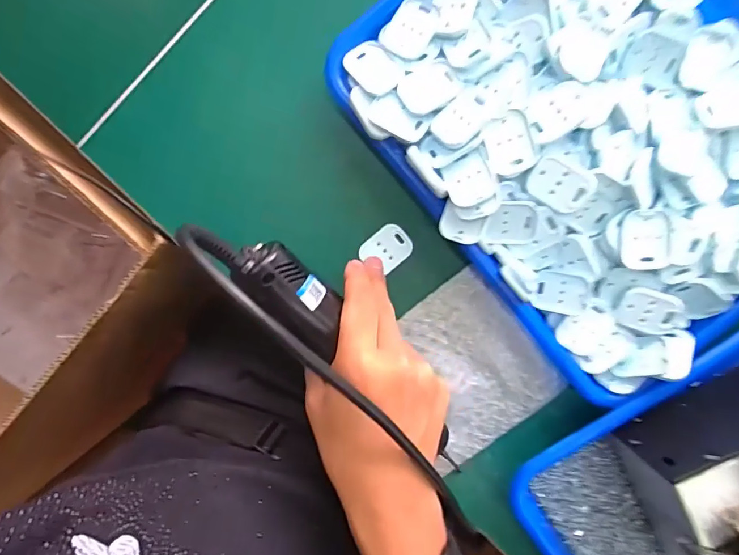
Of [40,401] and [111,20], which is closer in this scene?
[40,401]

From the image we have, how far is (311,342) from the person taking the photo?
0.872 feet

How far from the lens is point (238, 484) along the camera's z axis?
0.908 ft

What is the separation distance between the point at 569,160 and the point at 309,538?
0.299m

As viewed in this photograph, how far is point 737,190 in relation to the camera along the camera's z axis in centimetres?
30.0

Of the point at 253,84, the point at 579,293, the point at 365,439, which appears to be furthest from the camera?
the point at 253,84

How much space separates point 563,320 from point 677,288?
0.080 meters

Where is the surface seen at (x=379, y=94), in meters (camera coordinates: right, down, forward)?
(0.007, -0.122, 0.292)

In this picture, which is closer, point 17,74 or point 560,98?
point 560,98

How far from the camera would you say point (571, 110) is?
0.277 meters

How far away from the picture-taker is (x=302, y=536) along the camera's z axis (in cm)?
28.8

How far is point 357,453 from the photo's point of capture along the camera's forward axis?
253 millimetres

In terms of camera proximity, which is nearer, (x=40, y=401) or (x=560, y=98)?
(x=560, y=98)

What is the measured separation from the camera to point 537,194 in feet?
0.970

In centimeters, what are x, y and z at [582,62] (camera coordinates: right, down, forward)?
(13.5, -13.7, 27.9)

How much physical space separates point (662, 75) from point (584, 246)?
0.126m

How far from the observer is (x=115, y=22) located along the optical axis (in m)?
0.429

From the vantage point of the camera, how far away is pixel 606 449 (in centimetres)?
34.8

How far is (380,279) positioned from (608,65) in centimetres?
21.1

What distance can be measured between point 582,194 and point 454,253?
0.095 metres

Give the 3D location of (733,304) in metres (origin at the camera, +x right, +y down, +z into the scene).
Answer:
(0.258, 0.019, 0.314)

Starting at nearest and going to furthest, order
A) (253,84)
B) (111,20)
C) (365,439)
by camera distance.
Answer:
(365,439) < (253,84) < (111,20)

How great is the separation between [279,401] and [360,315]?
14.4 cm
